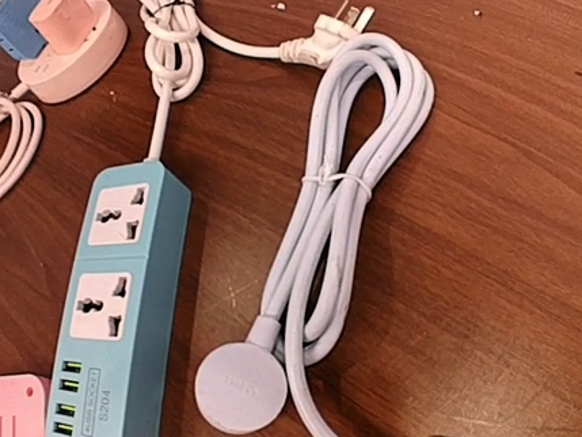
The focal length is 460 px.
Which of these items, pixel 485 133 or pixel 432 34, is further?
pixel 432 34

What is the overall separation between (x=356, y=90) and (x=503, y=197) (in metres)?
0.10

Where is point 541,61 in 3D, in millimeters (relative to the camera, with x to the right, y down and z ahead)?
(149, -95, 235)

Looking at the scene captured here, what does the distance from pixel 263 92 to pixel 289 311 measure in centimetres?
15.0

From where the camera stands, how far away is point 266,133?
0.26 meters

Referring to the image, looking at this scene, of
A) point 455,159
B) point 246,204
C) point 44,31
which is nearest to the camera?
point 455,159

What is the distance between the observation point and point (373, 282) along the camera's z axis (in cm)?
20.9

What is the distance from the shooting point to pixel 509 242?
7.81 inches

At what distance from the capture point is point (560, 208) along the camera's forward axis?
0.20 metres

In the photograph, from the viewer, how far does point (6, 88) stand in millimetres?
393

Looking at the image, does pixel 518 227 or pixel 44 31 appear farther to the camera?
pixel 44 31

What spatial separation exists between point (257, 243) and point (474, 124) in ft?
0.43

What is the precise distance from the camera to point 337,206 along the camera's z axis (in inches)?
7.79

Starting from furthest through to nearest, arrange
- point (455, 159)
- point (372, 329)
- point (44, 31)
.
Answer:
point (44, 31), point (455, 159), point (372, 329)

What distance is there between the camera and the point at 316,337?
0.600 feet

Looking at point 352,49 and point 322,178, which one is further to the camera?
point 352,49

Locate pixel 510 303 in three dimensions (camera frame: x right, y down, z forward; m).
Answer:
(0.098, 0.036, 0.187)

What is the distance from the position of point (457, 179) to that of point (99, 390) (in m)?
0.20

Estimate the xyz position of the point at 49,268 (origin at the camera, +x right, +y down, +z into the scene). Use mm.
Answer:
(-157, 30, 269)

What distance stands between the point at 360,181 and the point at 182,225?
100 millimetres

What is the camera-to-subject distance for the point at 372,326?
20.0 cm

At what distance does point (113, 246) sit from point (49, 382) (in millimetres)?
91

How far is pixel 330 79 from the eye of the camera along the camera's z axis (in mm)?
225
